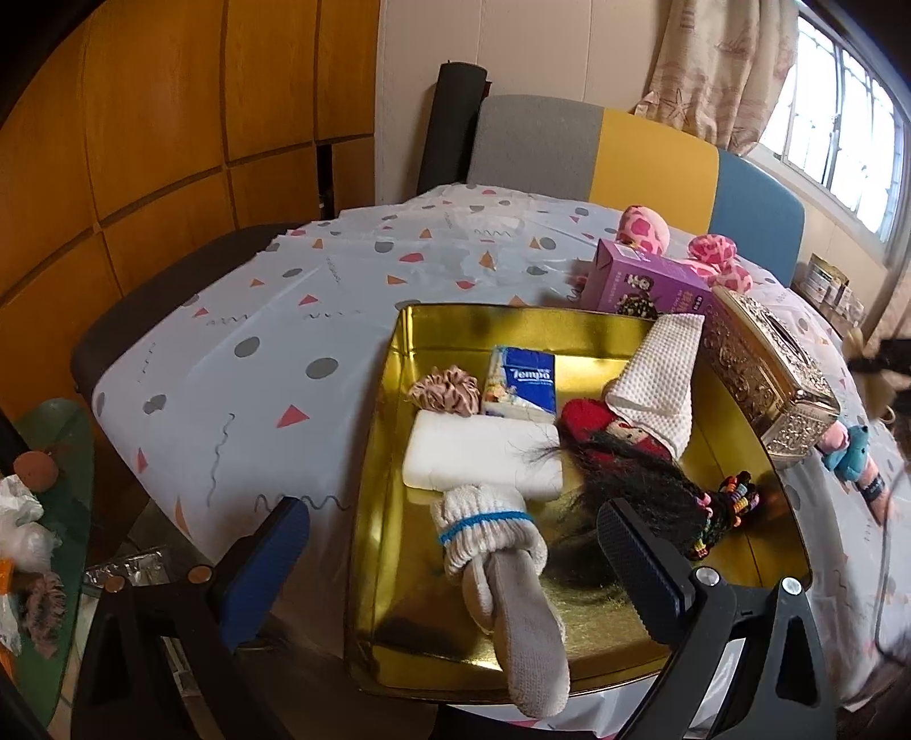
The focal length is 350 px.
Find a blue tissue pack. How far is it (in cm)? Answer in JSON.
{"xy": [520, 389], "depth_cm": 24.5}
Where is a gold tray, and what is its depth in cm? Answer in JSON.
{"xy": [413, 641], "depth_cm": 15.1}
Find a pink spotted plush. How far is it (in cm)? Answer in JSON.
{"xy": [643, 229], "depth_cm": 34.6}
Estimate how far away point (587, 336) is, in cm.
30.9
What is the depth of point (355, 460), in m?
0.23
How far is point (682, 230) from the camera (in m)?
0.77
